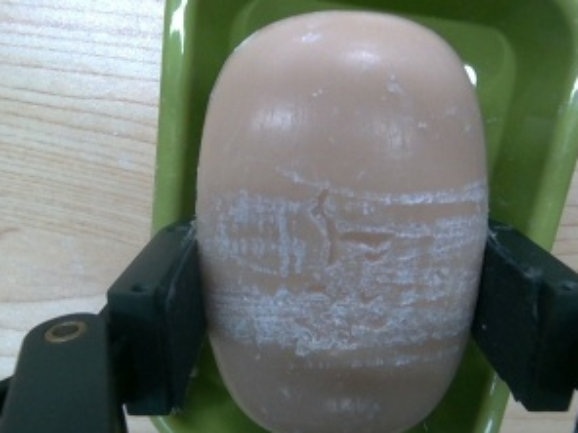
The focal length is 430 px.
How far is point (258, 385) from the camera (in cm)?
8.3
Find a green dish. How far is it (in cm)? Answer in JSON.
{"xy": [528, 43], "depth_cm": 10.6}
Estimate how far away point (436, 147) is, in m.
0.071
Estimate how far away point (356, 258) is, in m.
0.073
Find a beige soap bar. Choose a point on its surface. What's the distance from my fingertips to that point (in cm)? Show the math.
Where the fingertips would meet: at (343, 258), depth ≈ 11.2 cm
Beige soap bar: at (342, 201), depth ≈ 7.0 cm
Forward = object depth - fingertip depth = 7.0 - 11.2 = -4.2 cm
Right of the fingertips ≈ -0.3 cm
Down from the fingertips ≈ -1.2 cm
Total distance = sqrt(forward^2 + right^2 + down^2) = sqrt((-4.2)^2 + (-0.3)^2 + (-1.2)^2) = 4.4 cm
